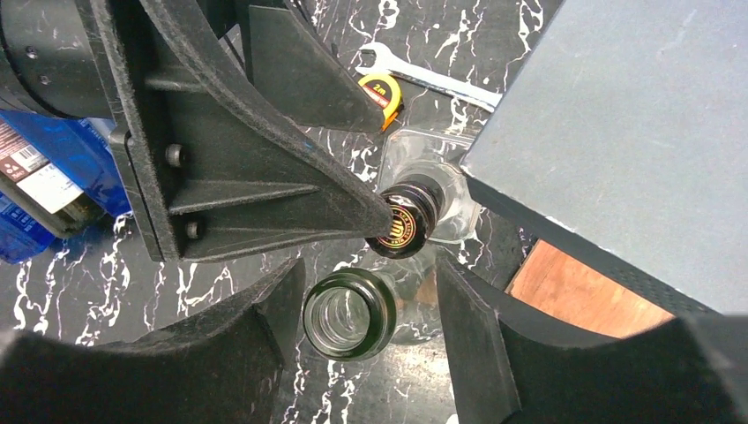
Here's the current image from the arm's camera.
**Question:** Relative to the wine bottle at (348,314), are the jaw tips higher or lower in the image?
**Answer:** higher

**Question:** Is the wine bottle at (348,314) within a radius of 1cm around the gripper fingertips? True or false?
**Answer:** false

